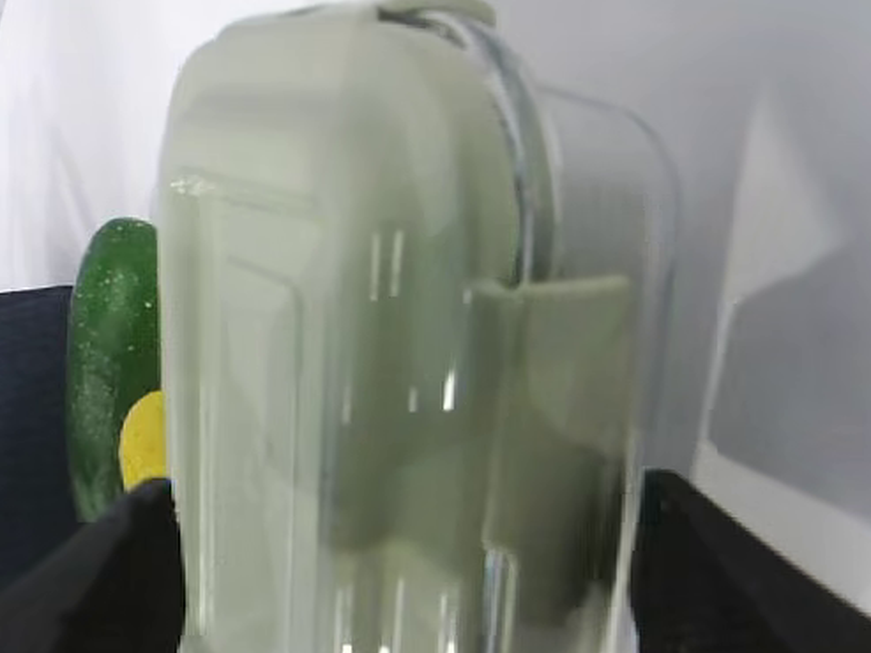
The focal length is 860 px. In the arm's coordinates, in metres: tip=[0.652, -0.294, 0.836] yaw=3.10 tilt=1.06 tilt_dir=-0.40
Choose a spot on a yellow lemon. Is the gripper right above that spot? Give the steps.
Yellow lemon: at (145, 426)
Where the gripper would land: (401, 530)
Offset right in the image ~ -0.167 m
Offset up in the image ~ -0.016 m (measured parallel to the ground, though from here the point appears above the landing spot)
Image right, in the arm's axes = (cos(yaw), sin(yaw)) = (cos(3.10), sin(3.10)) = (-0.999, 0.042)
Image up, in the arm's axes = (-sin(yaw), cos(yaw)) = (-0.042, -0.999)
Move = offset right * image right + offset up * image up = -0.167 * (-0.999, 0.042) + (-0.016) * (-0.042, -0.999) = (0.168, 0.009) m
New position = tip + move = (0.652, -0.294) + (0.168, 0.009) = (0.820, -0.285) m
Distance to move = sqrt(0.168**2 + 0.009**2) = 0.168 m
Lined up (within 0.02 m)? 0.168 >= 0.02, so no
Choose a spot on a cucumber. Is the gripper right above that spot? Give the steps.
Cucumber: at (113, 315)
Where the gripper would land: (401, 530)
Offset right in the image ~ -0.220 m
Offset up in the image ~ 0.016 m
Image right, in the arm's axes = (cos(yaw), sin(yaw)) = (cos(3.10), sin(3.10)) = (-0.999, 0.042)
Image up, in the arm's axes = (-sin(yaw), cos(yaw)) = (-0.042, -0.999)
Move = offset right * image right + offset up * image up = -0.220 * (-0.999, 0.042) + 0.016 * (-0.042, -0.999) = (0.219, -0.025) m
New position = tip + move = (0.652, -0.294) + (0.219, -0.025) = (0.871, -0.319) m
Distance to move = sqrt(0.219**2 + (-0.025)**2) = 0.220 m
Lined up (within 0.02 m)? 0.220 >= 0.02, so no
